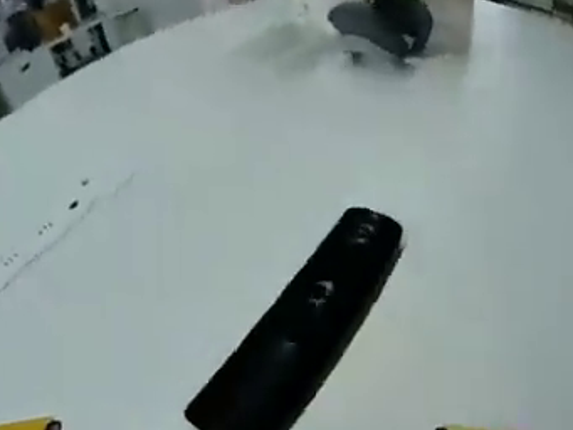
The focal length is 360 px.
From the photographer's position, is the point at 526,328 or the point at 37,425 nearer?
the point at 37,425

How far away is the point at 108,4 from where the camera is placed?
2.36m

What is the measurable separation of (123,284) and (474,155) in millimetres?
293

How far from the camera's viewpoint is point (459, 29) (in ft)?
1.56

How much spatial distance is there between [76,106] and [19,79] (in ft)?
6.13

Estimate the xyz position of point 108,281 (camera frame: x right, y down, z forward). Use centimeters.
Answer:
(-11.8, 4.3, 21.3)

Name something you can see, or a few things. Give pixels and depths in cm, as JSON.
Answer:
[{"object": "white table", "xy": [540, 239], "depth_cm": 20.3}, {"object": "long black remote control", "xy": [298, 331], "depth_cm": 16.4}]

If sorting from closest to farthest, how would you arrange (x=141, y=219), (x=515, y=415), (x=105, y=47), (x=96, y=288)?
(x=515, y=415) < (x=96, y=288) < (x=141, y=219) < (x=105, y=47)

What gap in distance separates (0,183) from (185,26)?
2.227ft

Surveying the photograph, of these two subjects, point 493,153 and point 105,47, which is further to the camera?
point 105,47

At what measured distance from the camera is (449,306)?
0.18m

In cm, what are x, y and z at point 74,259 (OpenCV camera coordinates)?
(-15.8, 3.1, 23.1)

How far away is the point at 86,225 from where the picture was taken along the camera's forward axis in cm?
25.8

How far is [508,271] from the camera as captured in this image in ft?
0.62

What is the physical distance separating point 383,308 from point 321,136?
0.579ft

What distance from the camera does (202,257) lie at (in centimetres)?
21.9

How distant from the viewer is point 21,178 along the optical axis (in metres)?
0.34

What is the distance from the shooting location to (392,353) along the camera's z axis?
6.36 inches
